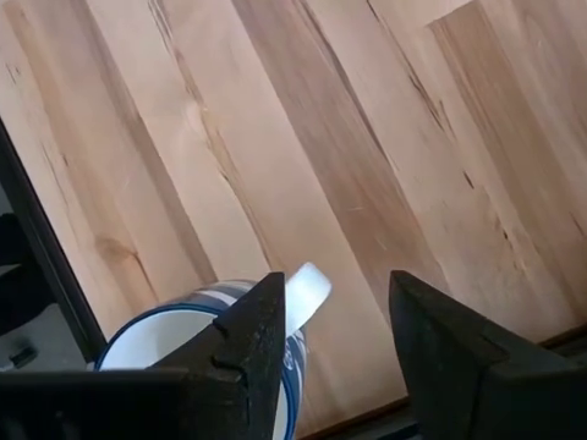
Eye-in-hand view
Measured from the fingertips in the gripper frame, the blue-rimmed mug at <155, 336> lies 7.6 cm left, 5.3 cm down and 5.0 cm forward.
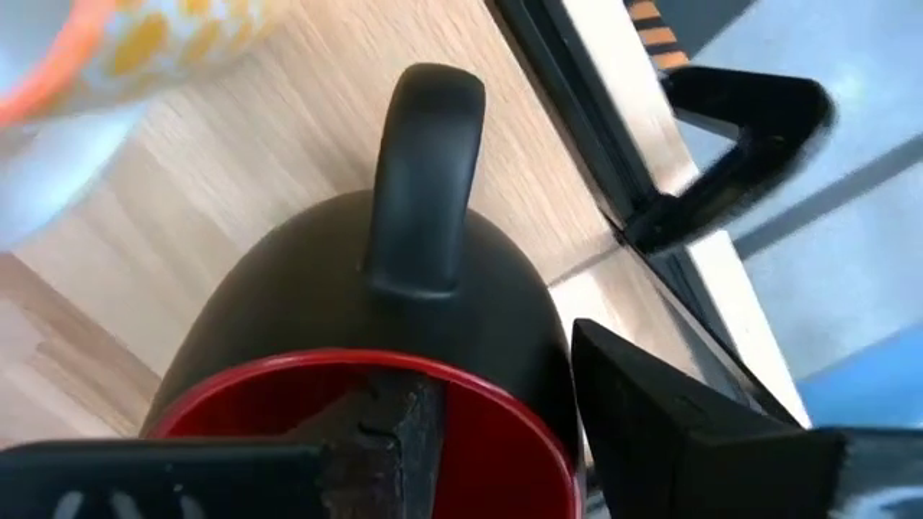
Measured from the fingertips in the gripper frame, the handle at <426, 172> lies 1.9 cm left, 4.1 cm up and 1.0 cm back.
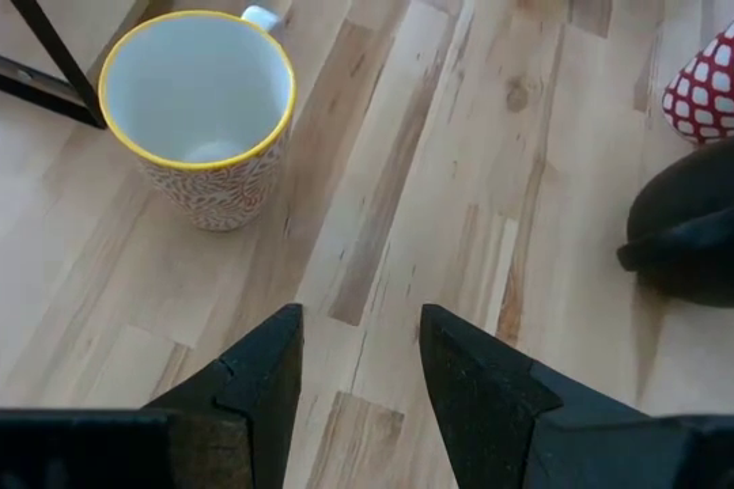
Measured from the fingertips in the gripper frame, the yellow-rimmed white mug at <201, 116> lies 8.9 cm left, 3.9 cm up and 18.7 cm forward.
